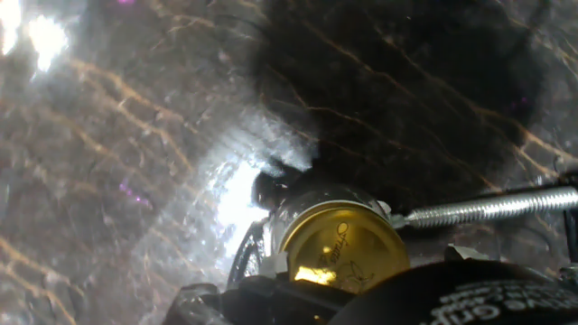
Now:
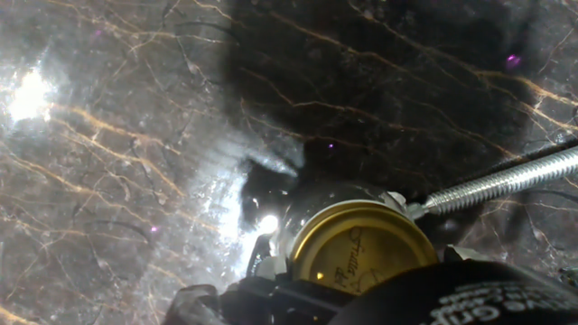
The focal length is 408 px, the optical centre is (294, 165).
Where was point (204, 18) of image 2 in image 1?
[242, 14]
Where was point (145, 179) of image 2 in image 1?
[161, 150]
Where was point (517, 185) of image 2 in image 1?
[491, 214]
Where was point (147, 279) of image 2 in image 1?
[146, 241]
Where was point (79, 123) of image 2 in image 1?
[110, 88]
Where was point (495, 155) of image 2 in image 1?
[478, 185]
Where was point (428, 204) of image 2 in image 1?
[410, 217]
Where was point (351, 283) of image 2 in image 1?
[332, 270]
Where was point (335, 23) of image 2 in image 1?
[357, 41]
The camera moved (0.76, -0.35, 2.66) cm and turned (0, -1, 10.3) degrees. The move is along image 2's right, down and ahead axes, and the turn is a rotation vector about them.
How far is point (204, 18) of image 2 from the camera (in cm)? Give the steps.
Same point in image 1: (242, 14)
Lens distortion: small
With the camera's turn undone = (242, 14) rotated by (0, 1, -10.3) degrees = (223, 25)
Disparity in x = 223 - 204 = 19 px
Pixels from centre = 223 - 294 = -71 px
Depth = (focal length * move right - pixels from centre * move ahead) / disparity = (408 * 0.76 - (-71) * 2.66) / 19 = (310.08 - (-188.86)) / 19 = 498.94 / 19 = 26.3 cm
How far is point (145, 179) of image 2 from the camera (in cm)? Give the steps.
Same point in image 1: (161, 150)
Lens distortion: small
With the camera's turn undone = (161, 150) rotated by (0, 1, -10.3) degrees = (168, 173)
Disparity in x = 168 - 145 = 23 px
Pixels from centre = 168 - 294 = -126 px
Depth = (focal length * move right - pixels from centre * move ahead) / disparity = (408 * 0.76 - (-126) * 2.66) / 23 = (310.08 - (-335.16)) / 23 = 645.24 / 23 = 28.1 cm
